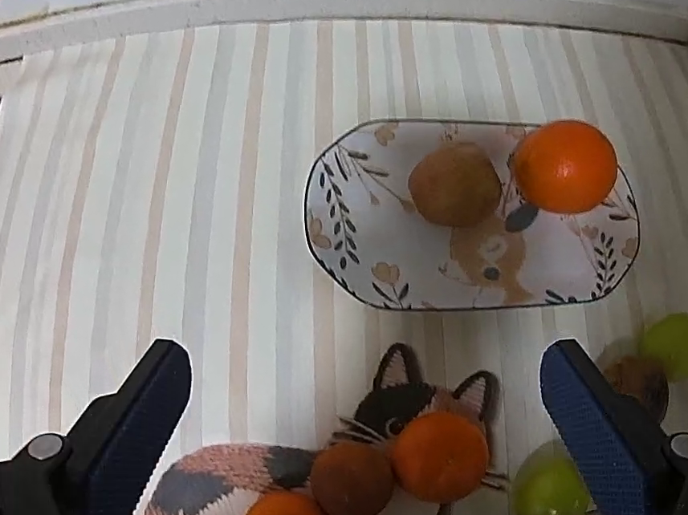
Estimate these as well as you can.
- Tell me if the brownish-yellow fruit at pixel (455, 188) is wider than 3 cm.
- Yes
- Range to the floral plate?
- 37.4 cm
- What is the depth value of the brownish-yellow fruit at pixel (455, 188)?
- 33.9 cm
